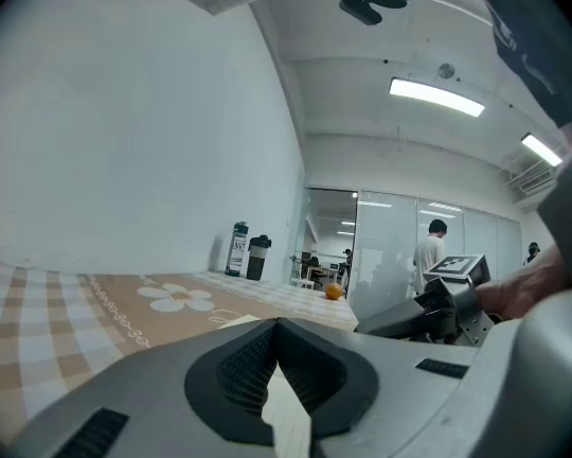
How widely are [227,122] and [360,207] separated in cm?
271.6

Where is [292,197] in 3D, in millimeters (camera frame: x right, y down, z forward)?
(94, -422, 2130)

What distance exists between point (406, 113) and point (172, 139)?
3349 millimetres

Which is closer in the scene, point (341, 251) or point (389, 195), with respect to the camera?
point (389, 195)

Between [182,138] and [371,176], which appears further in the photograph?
[371,176]

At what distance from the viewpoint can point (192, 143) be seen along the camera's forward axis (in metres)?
0.502

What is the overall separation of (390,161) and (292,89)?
2178 millimetres

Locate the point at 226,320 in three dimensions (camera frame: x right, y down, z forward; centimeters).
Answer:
(-11.2, 17.4, 26.4)

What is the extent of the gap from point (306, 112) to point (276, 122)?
1.892 m

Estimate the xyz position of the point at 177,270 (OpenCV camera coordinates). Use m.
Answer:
(-0.400, 0.153, 0.505)

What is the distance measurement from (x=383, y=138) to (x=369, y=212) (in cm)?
159.7

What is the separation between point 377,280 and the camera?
2585mm

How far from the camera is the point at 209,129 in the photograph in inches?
22.37

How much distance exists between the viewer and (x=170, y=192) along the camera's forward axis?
17.65 inches

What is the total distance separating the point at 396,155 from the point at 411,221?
130.8cm

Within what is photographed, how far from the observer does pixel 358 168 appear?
2815mm

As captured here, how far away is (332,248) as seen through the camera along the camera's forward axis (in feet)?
13.373

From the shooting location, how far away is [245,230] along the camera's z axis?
75.3 cm

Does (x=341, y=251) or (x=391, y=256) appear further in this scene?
(x=341, y=251)

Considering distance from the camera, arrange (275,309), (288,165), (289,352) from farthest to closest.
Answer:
(288,165)
(275,309)
(289,352)

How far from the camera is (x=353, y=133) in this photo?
2.751 m

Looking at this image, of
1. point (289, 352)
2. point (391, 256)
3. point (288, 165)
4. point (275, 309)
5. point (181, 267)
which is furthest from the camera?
point (391, 256)

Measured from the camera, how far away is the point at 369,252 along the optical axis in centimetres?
269.3
